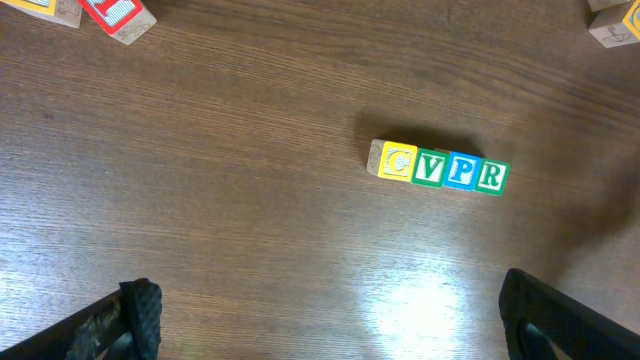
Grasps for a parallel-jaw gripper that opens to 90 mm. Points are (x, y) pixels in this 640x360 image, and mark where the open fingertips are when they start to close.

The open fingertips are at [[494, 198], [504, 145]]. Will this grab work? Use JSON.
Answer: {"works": false, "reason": "slips"}

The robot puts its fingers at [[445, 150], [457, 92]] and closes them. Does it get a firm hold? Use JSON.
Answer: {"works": false, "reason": "finger_hits_object"}

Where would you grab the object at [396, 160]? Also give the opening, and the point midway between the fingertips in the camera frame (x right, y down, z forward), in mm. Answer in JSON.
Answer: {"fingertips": [[426, 194], [438, 137]], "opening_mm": 53, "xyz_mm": [103, -13, 296]}

